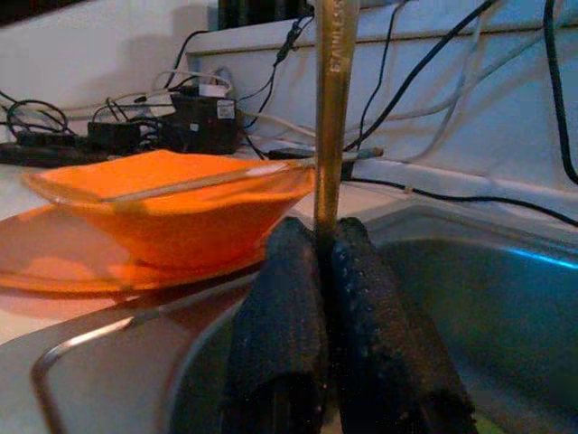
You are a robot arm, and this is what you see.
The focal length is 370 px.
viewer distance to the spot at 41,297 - 9 in.
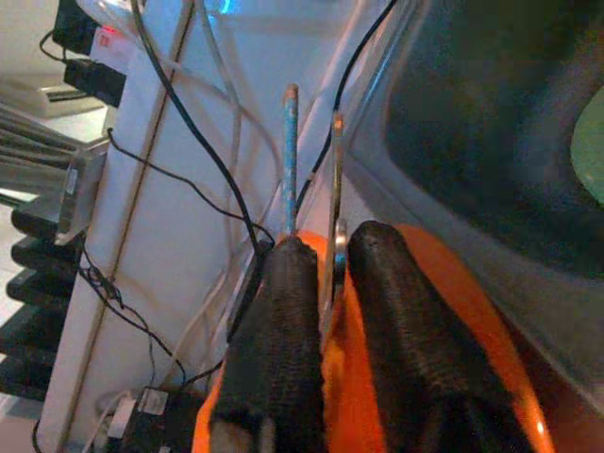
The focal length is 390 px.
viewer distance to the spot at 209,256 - 20 in.
